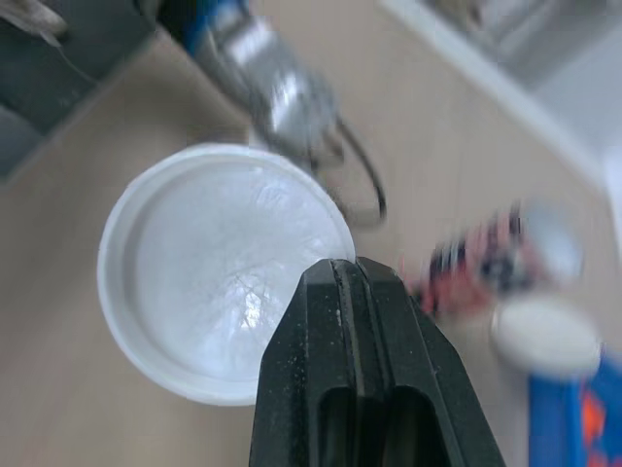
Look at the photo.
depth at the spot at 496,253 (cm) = 28.6
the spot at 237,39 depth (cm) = 27.9
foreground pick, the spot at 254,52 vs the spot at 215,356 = spot at 215,356
